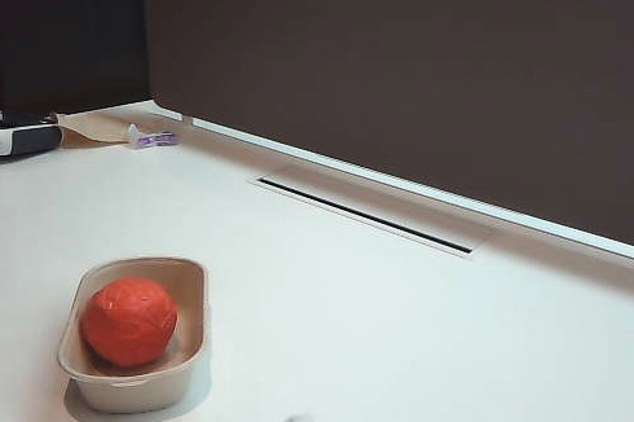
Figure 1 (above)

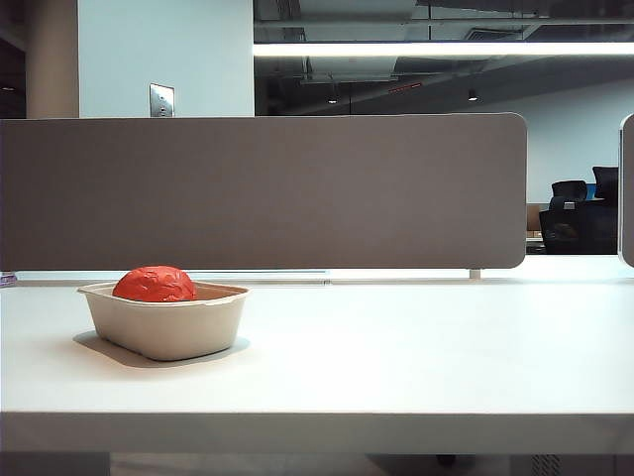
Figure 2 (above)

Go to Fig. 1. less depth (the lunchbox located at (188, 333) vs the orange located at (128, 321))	The orange
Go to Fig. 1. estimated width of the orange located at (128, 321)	75 millimetres
